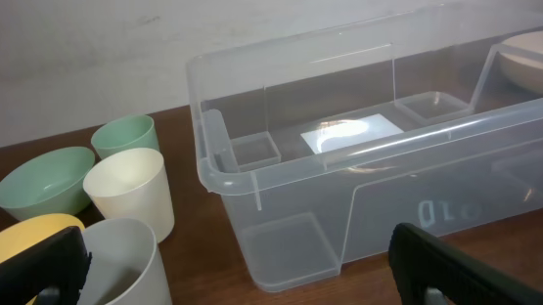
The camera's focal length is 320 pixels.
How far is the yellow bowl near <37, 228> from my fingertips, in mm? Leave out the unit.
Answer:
307
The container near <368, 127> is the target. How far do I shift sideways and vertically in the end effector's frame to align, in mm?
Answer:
right by 178 and down by 122
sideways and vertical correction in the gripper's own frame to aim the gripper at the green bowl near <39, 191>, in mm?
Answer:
left by 278 and down by 195
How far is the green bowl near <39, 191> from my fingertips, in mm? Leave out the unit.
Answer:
441
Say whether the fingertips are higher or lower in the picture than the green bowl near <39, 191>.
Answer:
lower
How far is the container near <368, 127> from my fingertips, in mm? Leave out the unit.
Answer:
397
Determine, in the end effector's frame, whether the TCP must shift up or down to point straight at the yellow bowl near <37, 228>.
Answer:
down
